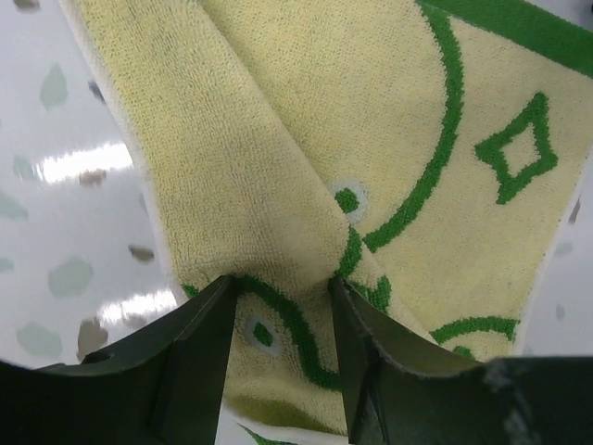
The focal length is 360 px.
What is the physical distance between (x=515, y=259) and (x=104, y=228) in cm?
17.6

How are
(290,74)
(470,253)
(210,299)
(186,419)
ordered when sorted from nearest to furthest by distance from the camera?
(186,419), (210,299), (290,74), (470,253)

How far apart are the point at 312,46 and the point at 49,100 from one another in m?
0.099

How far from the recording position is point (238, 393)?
0.155 metres

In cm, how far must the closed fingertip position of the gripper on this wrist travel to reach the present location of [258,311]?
1.5

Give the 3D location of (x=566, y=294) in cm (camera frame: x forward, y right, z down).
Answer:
(17.0, 12.6, 3.3)

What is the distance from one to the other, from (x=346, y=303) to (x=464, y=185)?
7.8cm

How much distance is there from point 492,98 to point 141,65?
136mm

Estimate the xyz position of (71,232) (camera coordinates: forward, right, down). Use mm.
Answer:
(141, -91, 3)

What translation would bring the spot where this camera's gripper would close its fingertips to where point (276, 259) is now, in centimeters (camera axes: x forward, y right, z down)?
(-0.5, -0.2, -1.1)

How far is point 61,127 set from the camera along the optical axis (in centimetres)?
13.3

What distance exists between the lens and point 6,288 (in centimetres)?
14.2

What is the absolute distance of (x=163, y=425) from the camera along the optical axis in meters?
0.070

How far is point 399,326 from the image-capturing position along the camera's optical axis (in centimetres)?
9.4

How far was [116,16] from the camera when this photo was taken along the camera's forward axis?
0.124 m

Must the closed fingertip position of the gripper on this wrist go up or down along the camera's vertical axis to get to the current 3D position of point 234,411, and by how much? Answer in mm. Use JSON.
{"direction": "down", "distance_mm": 55}

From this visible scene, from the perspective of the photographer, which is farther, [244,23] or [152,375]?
[244,23]

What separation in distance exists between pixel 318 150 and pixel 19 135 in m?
0.111

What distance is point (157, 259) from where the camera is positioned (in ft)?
0.479

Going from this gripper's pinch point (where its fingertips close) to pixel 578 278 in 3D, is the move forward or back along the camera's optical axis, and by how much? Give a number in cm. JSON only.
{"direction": "forward", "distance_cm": 2.1}

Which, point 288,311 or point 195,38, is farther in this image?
point 288,311

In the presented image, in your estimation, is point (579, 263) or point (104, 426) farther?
point (579, 263)

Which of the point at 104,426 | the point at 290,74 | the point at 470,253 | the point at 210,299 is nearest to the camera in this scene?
the point at 104,426

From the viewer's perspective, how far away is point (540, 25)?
0.140 m

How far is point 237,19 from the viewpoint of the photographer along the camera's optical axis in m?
0.130

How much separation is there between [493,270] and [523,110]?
0.069 m

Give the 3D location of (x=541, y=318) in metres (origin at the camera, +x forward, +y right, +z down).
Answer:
(0.171, 0.114, 0.044)
